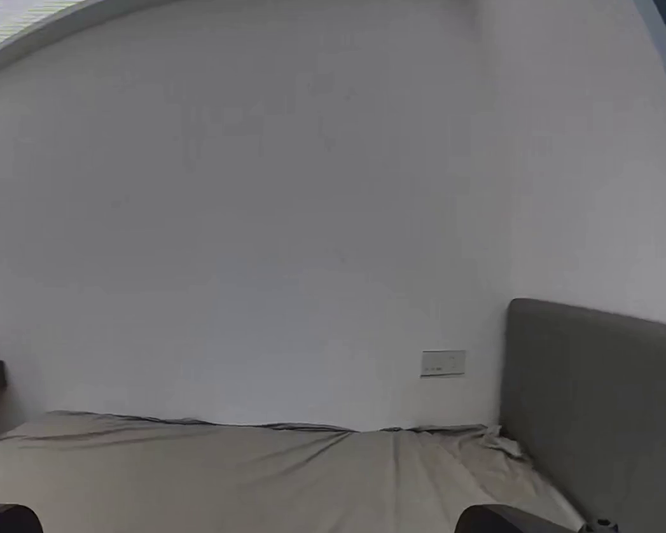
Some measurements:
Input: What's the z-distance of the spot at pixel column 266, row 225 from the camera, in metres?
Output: 1.280
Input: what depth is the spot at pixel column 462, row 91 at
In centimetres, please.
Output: 133.4
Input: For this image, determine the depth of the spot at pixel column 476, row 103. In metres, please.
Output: 1.335
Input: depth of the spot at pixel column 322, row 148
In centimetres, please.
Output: 129.7
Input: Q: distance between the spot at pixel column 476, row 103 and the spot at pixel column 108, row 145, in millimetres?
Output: 1474
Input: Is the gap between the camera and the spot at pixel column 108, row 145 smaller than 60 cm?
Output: No
